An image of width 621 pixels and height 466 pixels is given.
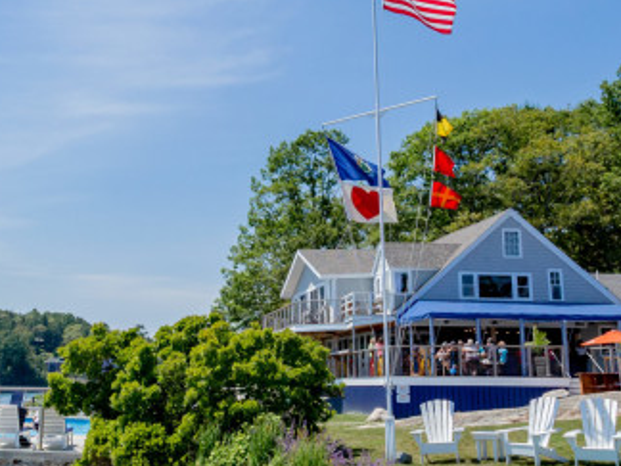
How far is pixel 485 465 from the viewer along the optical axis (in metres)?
15.2

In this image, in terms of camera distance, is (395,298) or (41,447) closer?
(41,447)

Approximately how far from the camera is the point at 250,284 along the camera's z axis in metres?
53.6

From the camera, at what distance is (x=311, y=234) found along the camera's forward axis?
53786 mm

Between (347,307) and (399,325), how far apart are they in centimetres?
387

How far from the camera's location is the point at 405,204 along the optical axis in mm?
54525

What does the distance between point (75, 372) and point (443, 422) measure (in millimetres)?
6748

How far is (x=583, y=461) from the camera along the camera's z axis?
1484 centimetres

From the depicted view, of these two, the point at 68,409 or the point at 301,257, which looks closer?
the point at 68,409

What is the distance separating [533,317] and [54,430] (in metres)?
21.4

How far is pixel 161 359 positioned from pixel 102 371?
1.41 metres

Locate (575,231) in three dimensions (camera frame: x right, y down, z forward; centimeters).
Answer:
(1551, -18, 5517)

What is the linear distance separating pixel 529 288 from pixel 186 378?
86.9 feet

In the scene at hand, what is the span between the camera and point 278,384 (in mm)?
15085

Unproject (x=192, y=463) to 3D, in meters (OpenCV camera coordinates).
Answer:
(-1.90, 3.66, 14.80)

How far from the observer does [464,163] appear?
56.1 metres

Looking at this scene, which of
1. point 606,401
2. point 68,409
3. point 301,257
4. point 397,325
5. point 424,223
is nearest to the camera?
point 606,401

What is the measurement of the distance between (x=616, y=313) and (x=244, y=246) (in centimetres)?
2443

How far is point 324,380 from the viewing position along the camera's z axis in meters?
15.6

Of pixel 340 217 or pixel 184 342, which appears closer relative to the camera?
pixel 184 342

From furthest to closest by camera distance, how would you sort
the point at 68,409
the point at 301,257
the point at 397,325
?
the point at 301,257
the point at 397,325
the point at 68,409

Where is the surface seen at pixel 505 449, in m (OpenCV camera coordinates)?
(3.12, 3.48, 15.33)

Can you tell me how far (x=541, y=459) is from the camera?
15.4 m
